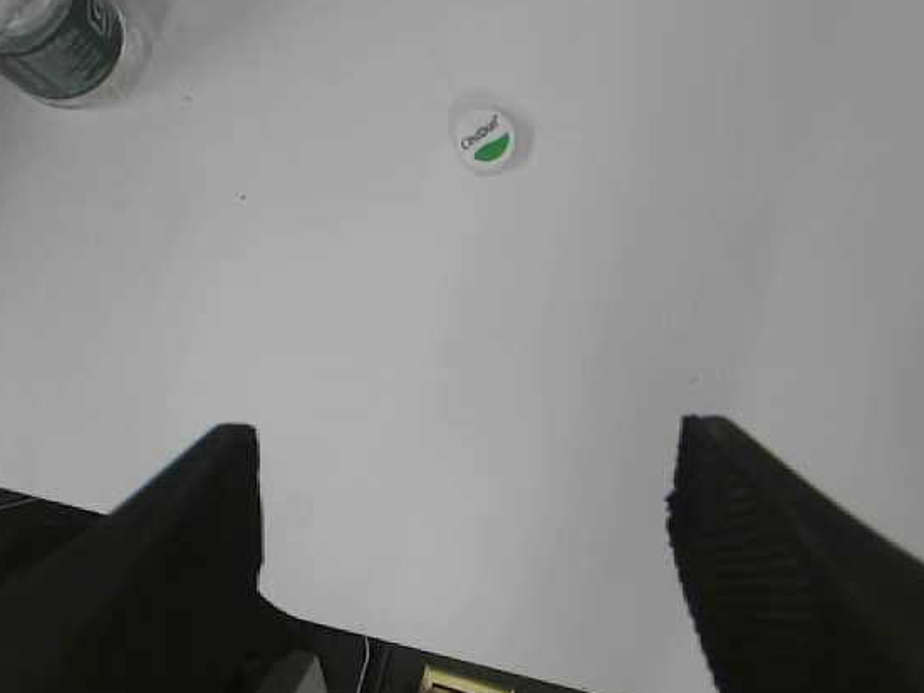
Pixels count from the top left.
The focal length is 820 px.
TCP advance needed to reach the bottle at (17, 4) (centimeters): 24.8
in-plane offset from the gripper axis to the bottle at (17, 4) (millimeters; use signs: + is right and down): -172, -48
